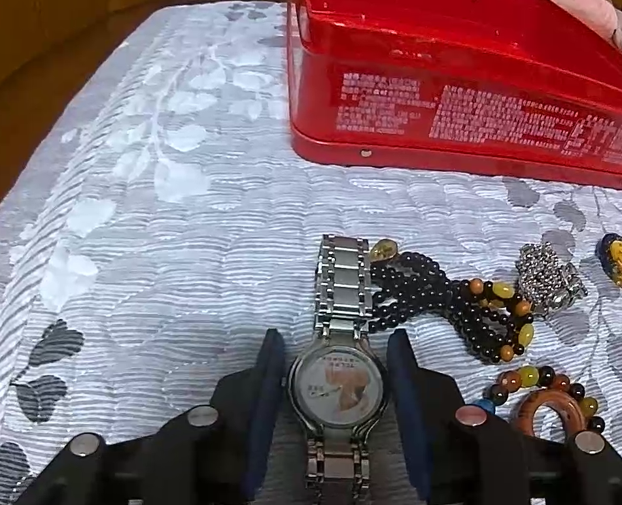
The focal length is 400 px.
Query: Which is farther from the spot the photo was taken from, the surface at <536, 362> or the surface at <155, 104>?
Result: The surface at <155, 104>.
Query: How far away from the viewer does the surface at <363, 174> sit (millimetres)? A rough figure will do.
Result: Close to 183 millimeters.
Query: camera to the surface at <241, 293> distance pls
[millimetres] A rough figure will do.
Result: Roughly 137 millimeters from the viewpoint.
